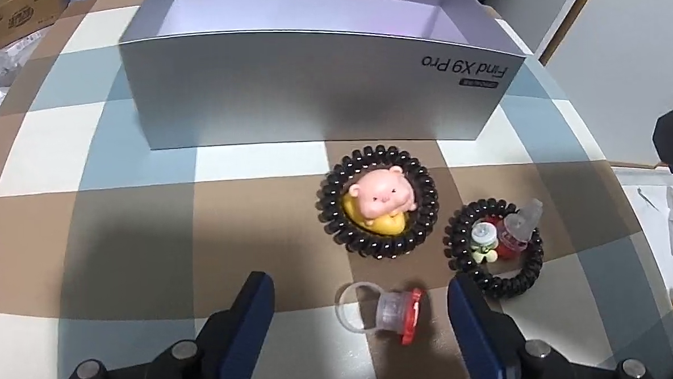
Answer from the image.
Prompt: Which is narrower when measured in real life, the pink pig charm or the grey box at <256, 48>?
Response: The pink pig charm

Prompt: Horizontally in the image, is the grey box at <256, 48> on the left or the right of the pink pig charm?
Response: Left

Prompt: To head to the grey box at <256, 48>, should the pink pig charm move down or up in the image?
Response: Up

